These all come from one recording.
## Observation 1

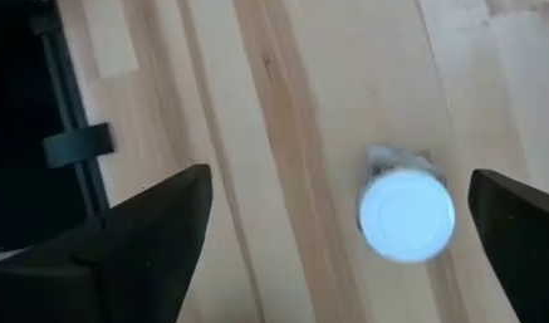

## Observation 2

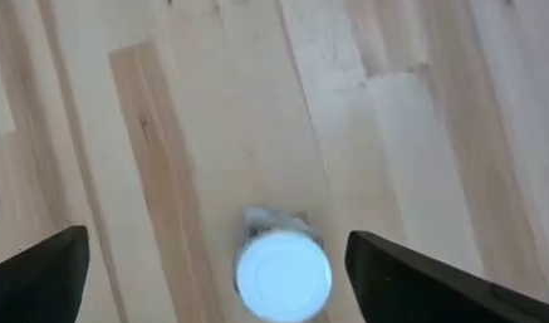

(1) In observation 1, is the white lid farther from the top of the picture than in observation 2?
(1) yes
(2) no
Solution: (2) no
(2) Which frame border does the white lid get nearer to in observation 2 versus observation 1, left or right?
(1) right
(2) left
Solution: (2) left
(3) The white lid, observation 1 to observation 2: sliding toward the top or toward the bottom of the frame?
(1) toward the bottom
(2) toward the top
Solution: (1) toward the bottom
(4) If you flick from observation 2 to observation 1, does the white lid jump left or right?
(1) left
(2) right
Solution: (2) right
